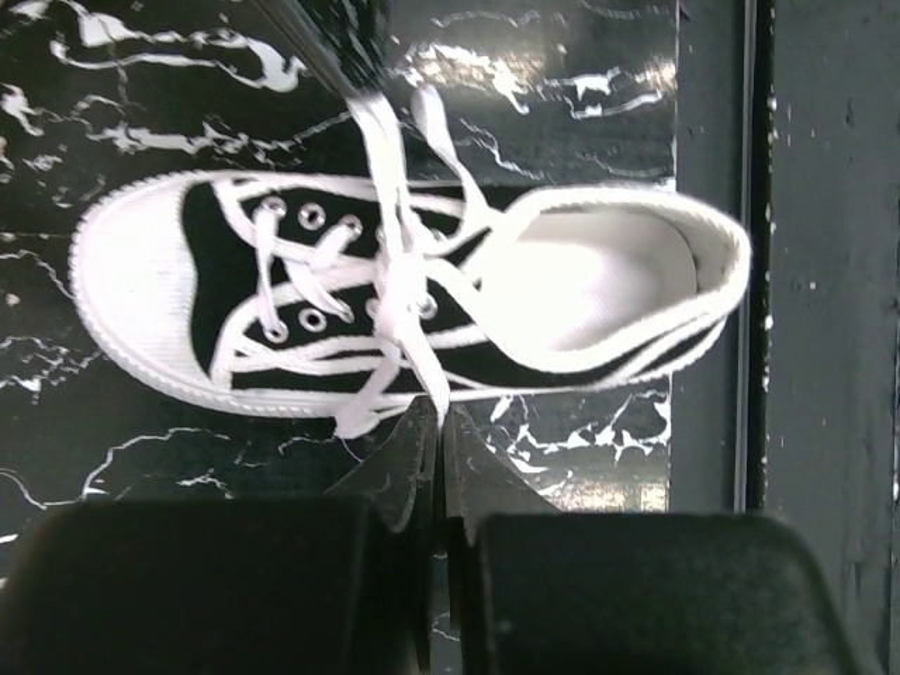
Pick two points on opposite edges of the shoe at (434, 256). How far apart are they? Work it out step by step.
Actual size ≈ 21.2 cm
Edges: (85, 324), (705, 204)
Apparent size = √((705 − 85)² + (324 − 204)²) = 632 px
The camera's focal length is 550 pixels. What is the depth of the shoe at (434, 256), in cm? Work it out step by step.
Depth = focal length × actual size ÷ apparent size = 550 × 21.2 ÷ 632 = 18.4 cm
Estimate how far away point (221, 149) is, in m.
0.24
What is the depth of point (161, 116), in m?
0.23
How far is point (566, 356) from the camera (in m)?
0.17
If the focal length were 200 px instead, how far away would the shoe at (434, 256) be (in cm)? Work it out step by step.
Depth = focal length × actual size ÷ apparent size = 200 × 21.2 ÷ 632 = 6.7 cm
